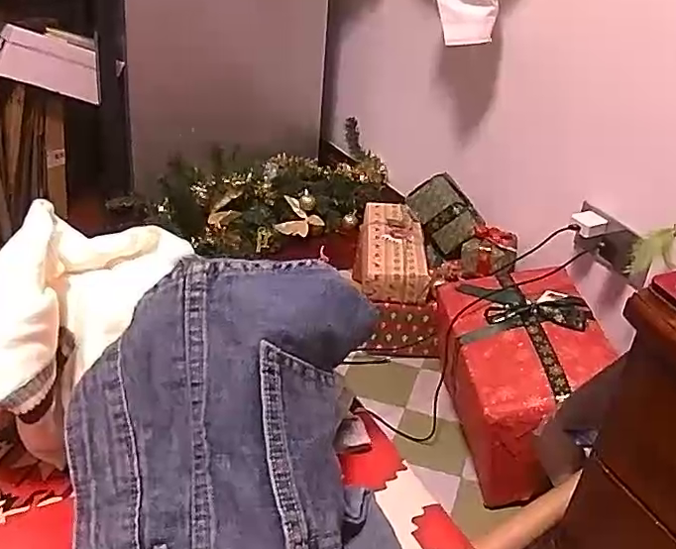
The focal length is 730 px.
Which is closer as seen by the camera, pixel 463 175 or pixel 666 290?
pixel 666 290

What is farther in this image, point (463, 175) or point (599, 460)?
point (463, 175)

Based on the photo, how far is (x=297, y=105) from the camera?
73.15 inches

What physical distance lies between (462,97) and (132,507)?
1.302m

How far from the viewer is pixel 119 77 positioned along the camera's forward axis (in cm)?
163.1

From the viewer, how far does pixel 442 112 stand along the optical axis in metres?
1.604

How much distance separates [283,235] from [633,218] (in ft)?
2.634

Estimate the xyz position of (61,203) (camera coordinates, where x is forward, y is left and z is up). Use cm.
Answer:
(181.3, 70.5, 20.2)

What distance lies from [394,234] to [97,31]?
83.8cm

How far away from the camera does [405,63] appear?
1.677m

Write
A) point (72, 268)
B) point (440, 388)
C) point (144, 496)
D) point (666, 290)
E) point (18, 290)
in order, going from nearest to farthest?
point (144, 496)
point (18, 290)
point (72, 268)
point (666, 290)
point (440, 388)

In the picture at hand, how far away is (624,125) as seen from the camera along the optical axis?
1163 millimetres

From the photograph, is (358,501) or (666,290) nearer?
(358,501)

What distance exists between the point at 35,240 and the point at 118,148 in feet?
4.357

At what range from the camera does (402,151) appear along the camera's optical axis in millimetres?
1782

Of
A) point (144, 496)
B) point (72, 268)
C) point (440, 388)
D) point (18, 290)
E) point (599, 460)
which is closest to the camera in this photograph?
point (144, 496)

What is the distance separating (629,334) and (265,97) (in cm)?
104.9

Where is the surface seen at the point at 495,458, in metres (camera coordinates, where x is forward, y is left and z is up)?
(1.019, -0.226, -0.259)

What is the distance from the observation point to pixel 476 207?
1.583 m

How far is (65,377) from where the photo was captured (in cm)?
45.4

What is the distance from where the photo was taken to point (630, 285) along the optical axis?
1.175 m

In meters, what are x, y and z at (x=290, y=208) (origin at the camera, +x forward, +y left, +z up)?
(1.719, 0.109, 0.155)

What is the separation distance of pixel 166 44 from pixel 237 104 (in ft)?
0.802
